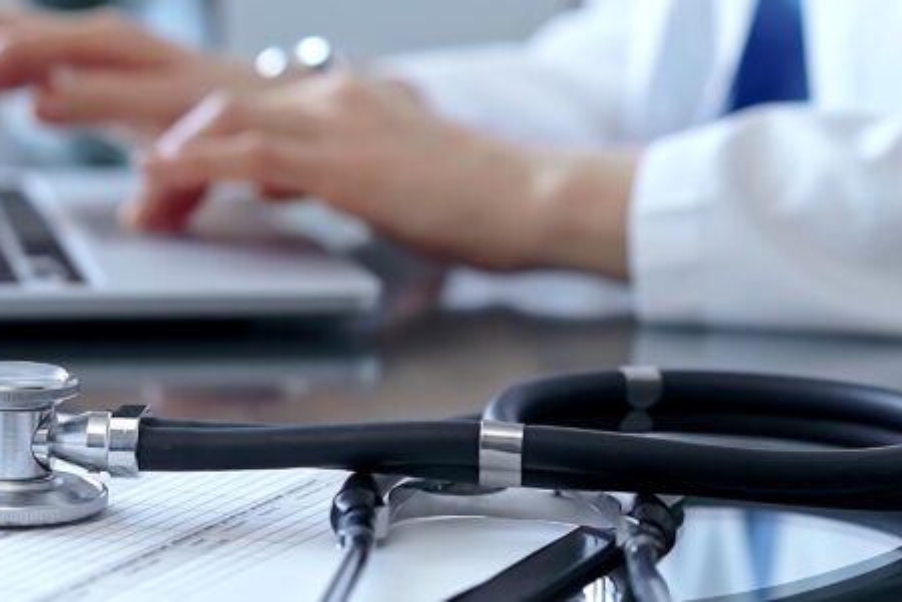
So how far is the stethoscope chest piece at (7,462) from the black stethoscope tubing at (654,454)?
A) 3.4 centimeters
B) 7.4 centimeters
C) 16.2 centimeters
C
